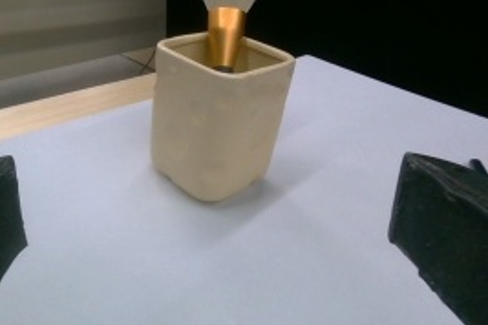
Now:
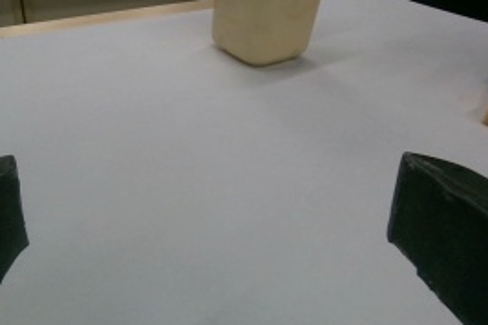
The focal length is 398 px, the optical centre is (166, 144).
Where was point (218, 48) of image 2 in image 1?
[159, 172]
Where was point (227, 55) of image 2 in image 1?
[172, 185]
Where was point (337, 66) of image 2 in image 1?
[303, 191]
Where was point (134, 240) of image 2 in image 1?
out of view
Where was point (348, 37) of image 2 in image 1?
[307, 137]
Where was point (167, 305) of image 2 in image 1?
out of view
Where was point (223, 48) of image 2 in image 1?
[166, 174]
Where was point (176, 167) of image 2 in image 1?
out of view
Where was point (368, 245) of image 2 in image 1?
out of view
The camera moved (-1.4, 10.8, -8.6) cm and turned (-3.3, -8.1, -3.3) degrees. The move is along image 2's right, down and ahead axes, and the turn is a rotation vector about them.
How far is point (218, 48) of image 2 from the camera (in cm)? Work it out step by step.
Match in image 1: (159, 172)
Lens distortion: small
Without the rotation = (159, 172) rotated by (3.3, 8.1, 3.3) degrees = (215, 150)
Disparity in y = 150 - 48 = 102 px
Pixels from centre = 150 - 144 = 6 px
Depth = (focal length * move down - pixels from centre * move ahead) / disparity = (398 * 10.8 - 6 * (-8.6)) / 102 = (4298.4 - (-51.6)) / 102 = 4350 / 102 = 42.6 cm
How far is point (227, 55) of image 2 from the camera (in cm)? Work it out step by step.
Match in image 1: (172, 185)
Lens distortion: small
Without the rotation = (172, 185) rotated by (3.3, 8.1, 3.3) degrees = (227, 164)
Disparity in y = 164 - 55 = 109 px
Pixels from centre = 164 - 144 = 20 px
Depth = (focal length * move down - pixels from centre * move ahead) / disparity = (398 * 10.8 - 20 * (-8.6)) / 109 = (4298.4 - (-172)) / 109 = 4470.4 / 109 = 41.0 cm
